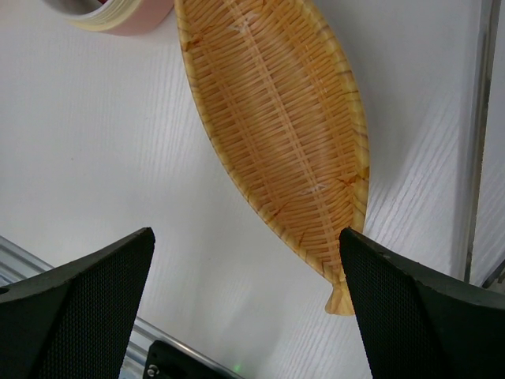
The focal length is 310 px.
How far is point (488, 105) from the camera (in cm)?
19.0
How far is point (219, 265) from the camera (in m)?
0.297
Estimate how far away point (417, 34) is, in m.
0.193
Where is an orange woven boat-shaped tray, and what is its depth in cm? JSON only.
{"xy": [272, 83], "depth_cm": 22.5}
